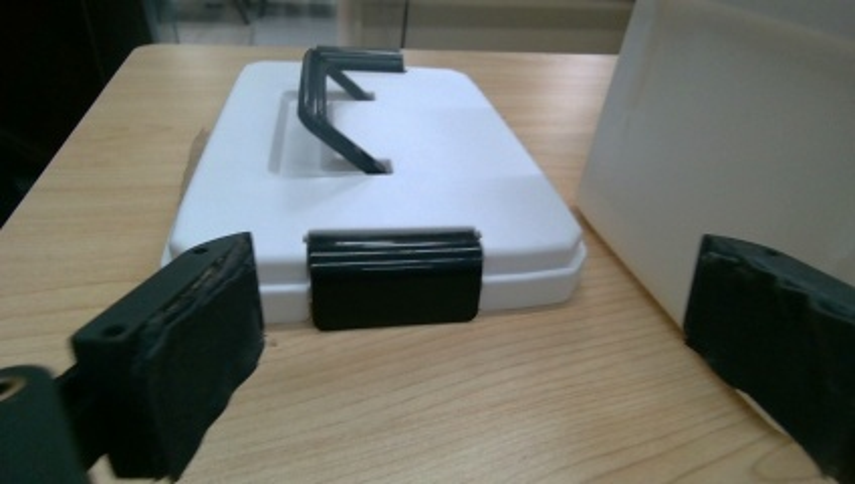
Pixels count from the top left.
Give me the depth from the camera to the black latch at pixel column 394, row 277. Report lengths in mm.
166 mm
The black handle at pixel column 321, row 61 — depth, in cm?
25.6 cm
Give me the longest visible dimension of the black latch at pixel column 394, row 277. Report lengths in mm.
65 mm
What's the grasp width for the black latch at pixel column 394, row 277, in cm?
3.6 cm
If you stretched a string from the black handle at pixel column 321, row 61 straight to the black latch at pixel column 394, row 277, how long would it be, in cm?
15.7 cm
